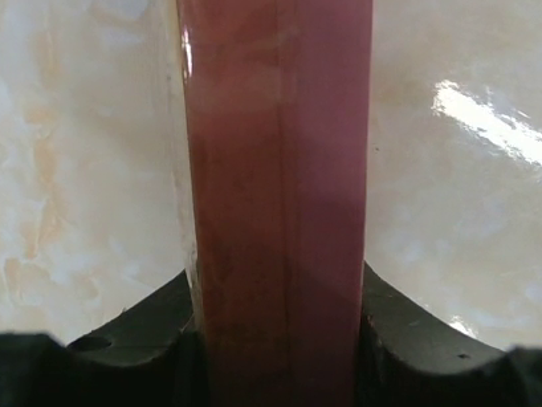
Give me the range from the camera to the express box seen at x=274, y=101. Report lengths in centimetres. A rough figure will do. About 7 centimetres from the camera.
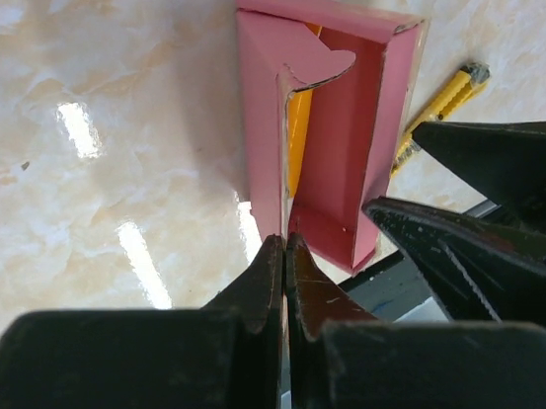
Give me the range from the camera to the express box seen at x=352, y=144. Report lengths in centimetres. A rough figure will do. About 18 centimetres from the camera.
